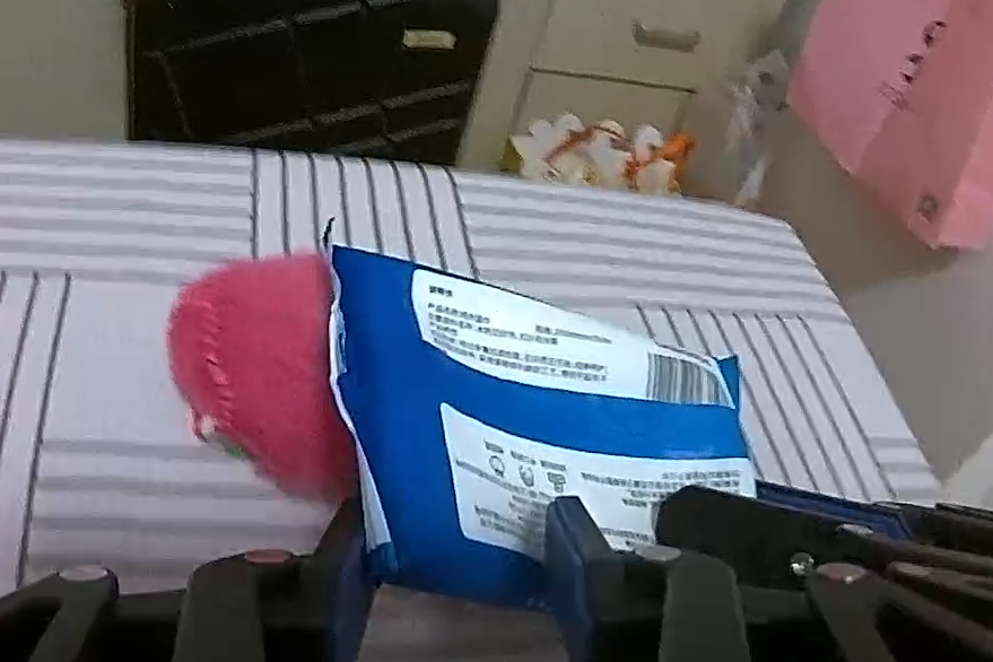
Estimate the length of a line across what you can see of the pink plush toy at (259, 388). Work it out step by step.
Real size ≈ 5.5 cm
Opposite edges: (241, 260), (273, 482)
Apparent size = √((273 − 241)² + (482 − 260)²) = 224 px
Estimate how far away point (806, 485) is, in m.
0.24
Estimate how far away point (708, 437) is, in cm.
19.2
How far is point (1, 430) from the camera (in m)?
0.19
